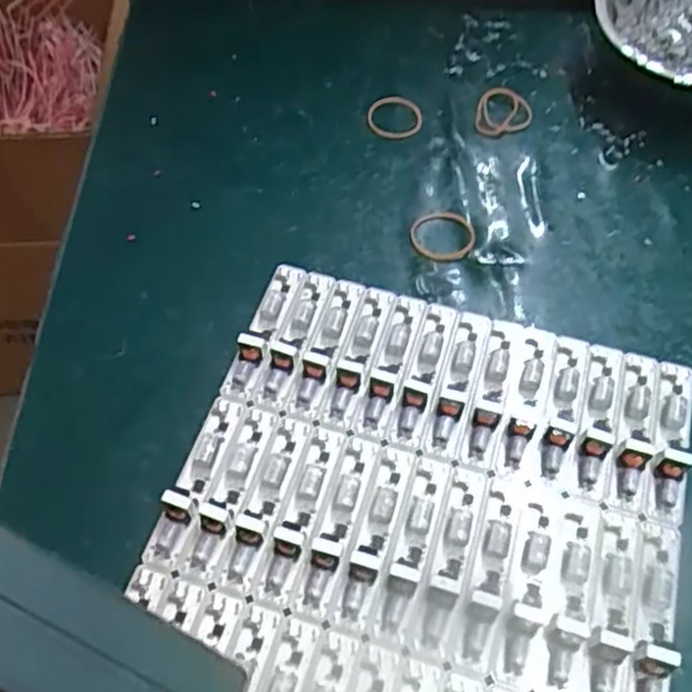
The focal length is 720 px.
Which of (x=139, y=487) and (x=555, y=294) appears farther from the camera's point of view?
(x=555, y=294)

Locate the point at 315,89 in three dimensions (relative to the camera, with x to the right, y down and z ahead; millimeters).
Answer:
(-18, -149, 419)

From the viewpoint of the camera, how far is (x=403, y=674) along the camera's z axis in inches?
9.90

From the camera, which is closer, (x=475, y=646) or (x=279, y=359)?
(x=475, y=646)

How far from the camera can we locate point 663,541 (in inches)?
10.80

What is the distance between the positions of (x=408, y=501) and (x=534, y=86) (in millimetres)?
260

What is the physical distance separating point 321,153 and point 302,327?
0.114 metres

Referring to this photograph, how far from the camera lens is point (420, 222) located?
1.182ft

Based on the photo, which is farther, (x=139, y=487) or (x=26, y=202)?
(x=26, y=202)

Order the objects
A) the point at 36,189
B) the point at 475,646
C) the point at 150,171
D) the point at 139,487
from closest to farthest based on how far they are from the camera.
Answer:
1. the point at 475,646
2. the point at 139,487
3. the point at 150,171
4. the point at 36,189

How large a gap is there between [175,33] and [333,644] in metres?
0.426

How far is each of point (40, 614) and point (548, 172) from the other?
32.2 centimetres

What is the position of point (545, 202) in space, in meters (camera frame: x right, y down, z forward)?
(0.101, -0.073, 0.365)

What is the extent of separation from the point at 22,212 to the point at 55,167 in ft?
0.331

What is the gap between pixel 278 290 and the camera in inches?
13.30

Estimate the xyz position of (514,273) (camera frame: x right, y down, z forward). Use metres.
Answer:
(0.080, -0.034, 0.342)

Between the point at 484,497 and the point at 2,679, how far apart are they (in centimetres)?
19.4

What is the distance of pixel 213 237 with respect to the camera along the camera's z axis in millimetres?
362

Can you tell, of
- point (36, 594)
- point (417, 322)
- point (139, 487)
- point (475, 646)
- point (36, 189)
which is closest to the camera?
point (36, 594)

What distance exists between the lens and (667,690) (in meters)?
0.245

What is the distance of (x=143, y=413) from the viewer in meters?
0.309

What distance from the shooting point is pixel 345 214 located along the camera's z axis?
0.363m

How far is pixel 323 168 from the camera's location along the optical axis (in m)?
0.383
